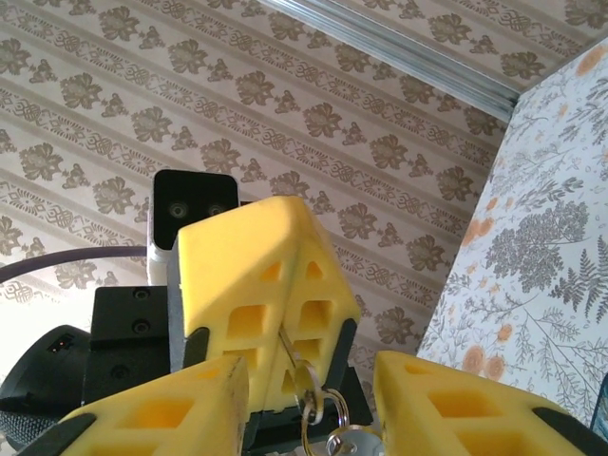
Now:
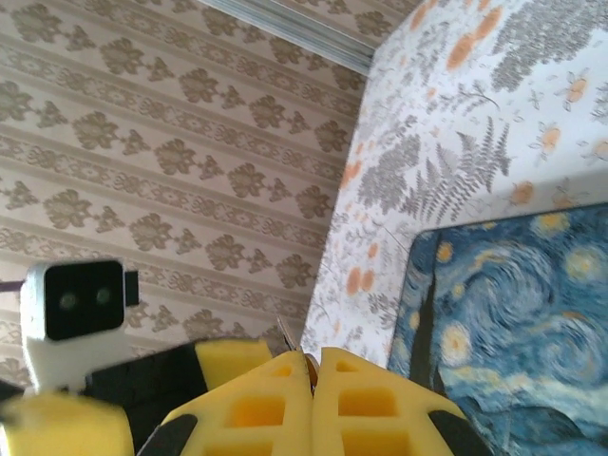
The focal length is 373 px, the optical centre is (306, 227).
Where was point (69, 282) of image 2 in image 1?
moved
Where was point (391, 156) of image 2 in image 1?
[539, 222]
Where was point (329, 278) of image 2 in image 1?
[438, 347]
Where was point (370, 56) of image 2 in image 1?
[512, 100]
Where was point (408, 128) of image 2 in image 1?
[567, 193]
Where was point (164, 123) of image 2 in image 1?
[283, 155]
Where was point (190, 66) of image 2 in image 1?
[316, 100]
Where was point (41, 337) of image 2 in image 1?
moved
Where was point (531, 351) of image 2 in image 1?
out of view
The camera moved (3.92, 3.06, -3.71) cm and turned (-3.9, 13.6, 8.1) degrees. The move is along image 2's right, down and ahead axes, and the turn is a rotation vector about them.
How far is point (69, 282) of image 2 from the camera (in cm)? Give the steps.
In image 1: it moved, so can't triangulate
Depth by eye ≈ 19.2 cm
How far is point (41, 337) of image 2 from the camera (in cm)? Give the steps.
In image 1: it moved, so can't triangulate
Depth by eye ≈ 18.4 cm
